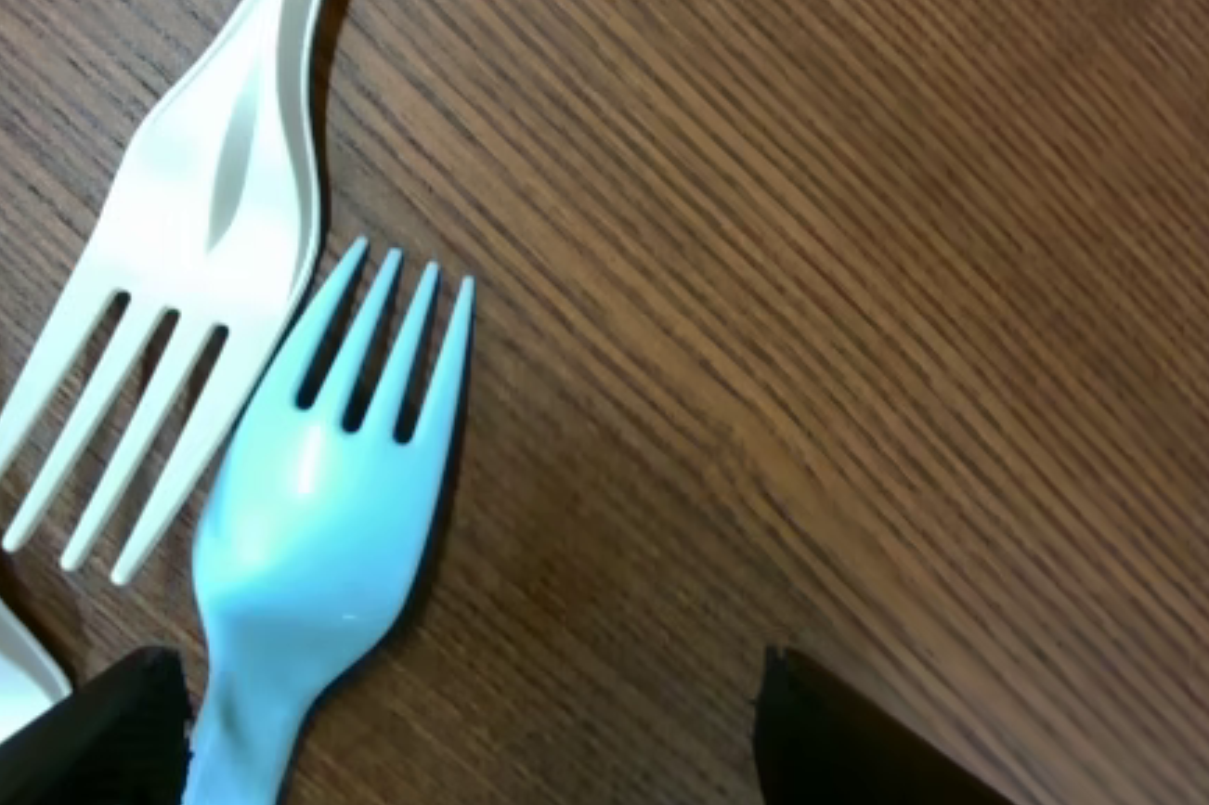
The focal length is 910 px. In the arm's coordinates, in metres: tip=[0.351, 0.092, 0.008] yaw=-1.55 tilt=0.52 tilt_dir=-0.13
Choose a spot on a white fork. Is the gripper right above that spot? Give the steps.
White fork: pixel (207, 235)
Where the gripper would land: (458, 647)
Error right in the image ≈ -0.032 m
Error up in the image ≈ 0.052 m
Image right, in the arm's axes = (cos(yaw), sin(yaw)) = (cos(-1.55), sin(-1.55)) = (0.021, -1.000)
Image up, in the arm's axes = (-sin(yaw), cos(yaw)) = (1.000, 0.021)
Move = error right × image right + error up × image up = -0.032 × (0.021, -1.000) + 0.052 × (1.000, 0.021) = (0.051, 0.033) m
Target = tip + move = (0.351, 0.092) + (0.051, 0.033) = (0.402, 0.125) m
Distance to move = √(0.051² + 0.033²) = 0.061 m
Lined up (within 0.02 m)? 0.061 ≥ 0.02, so no
